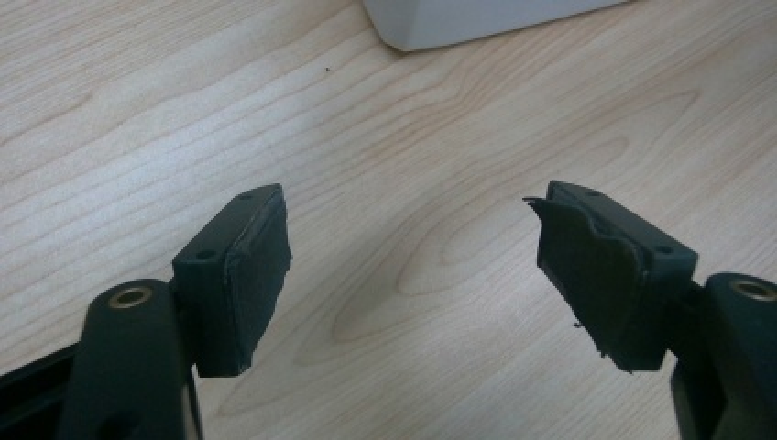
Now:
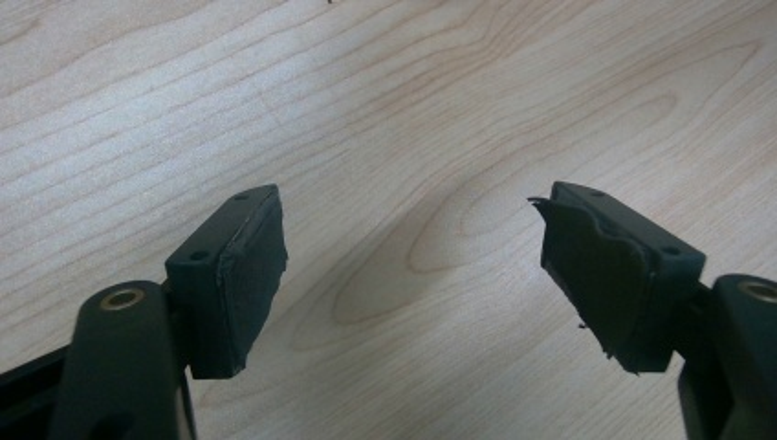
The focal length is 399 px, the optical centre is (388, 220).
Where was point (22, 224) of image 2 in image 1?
[73, 260]
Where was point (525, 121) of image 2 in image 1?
[495, 164]
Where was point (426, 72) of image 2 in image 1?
[409, 125]
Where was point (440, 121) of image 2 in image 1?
[422, 166]
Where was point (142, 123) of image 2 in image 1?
[172, 174]
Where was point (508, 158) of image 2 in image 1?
[482, 196]
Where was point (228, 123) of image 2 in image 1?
[243, 173]
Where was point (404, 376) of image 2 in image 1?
[394, 388]
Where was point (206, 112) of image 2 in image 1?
[225, 164]
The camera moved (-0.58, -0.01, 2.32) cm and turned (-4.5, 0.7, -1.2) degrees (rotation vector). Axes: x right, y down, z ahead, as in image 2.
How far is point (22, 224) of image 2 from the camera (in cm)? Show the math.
In image 1: (73, 260)
Lens distortion: small
Without the rotation = (73, 260) rotated by (4.5, -0.7, 1.2) degrees = (66, 222)
Parallax in x = 66 − 22 = 44 px
Pixels from centre = 66 − 388 = -322 px
Depth = (focal length × move right − pixels from centre × move ahead) ÷ parallax = (399 × (-0.58) − (-322) × 2.32) ÷ 44 = (-231.42 − (-747.04)) ÷ 44 = 515.62 ÷ 44 = 11.7 cm
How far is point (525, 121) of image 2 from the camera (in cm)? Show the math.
In image 1: (495, 164)
Lens distortion: small
Without the rotation = (495, 164) rotated by (4.5, -0.7, 1.2) degrees = (493, 134)
Parallax in x = 493 − 525 = -32 px
Pixels from centre = 493 − 388 = 105 px
Depth = (focal length × move right − pixels from centre × move ahead) ÷ parallax = (399 × (-0.58) − 105 × 2.32) ÷ (-32) = (-231.42 − 243.6) ÷ (-32) = -475.02 ÷ (-32) = 14.8 cm
